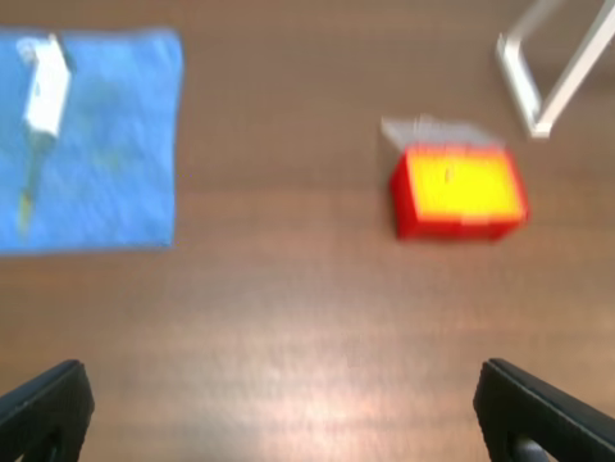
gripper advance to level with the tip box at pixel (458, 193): 34.2 centimetres
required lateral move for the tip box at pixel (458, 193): right
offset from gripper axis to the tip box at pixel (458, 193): 17.0 centimetres to the right, then 8.1 centimetres down
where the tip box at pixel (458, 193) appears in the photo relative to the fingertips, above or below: above
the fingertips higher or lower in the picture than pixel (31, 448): higher
